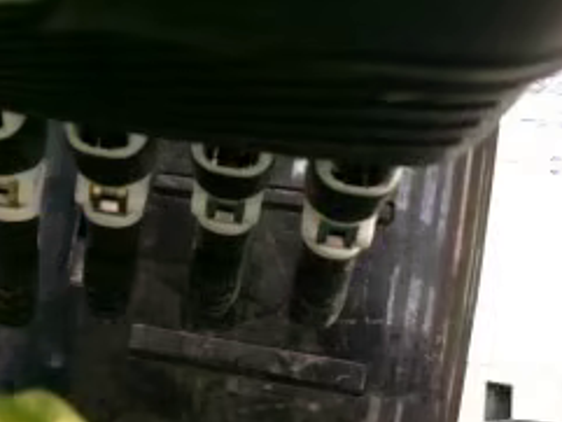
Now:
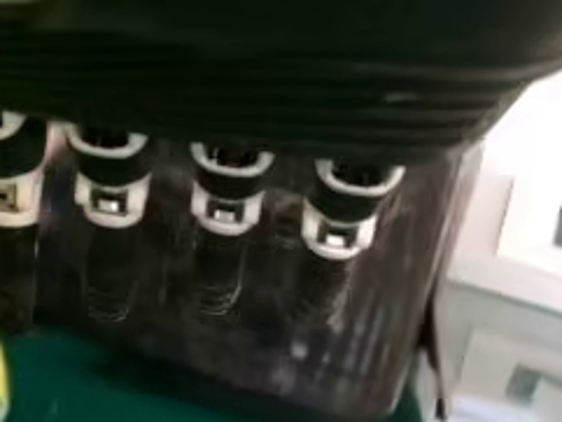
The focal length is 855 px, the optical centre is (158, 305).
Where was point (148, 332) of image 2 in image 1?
out of view
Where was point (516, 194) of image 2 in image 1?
hidden
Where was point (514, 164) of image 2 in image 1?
hidden
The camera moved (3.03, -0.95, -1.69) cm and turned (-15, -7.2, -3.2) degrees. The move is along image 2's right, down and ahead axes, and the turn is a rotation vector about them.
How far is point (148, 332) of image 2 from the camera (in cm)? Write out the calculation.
Same point in image 1: out of view, so can't triangulate
Depth by eye: about 24.1 cm
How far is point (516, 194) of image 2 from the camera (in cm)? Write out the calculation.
Same point in image 1: hidden, so can't triangulate
Depth by eye: about 72.1 cm
